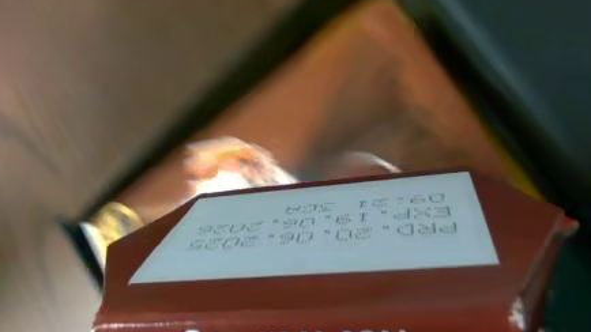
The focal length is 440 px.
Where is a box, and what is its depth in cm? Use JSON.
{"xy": [316, 324], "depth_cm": 5.8}
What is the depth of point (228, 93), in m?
0.16
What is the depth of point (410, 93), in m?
0.14
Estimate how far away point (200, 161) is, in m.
0.17
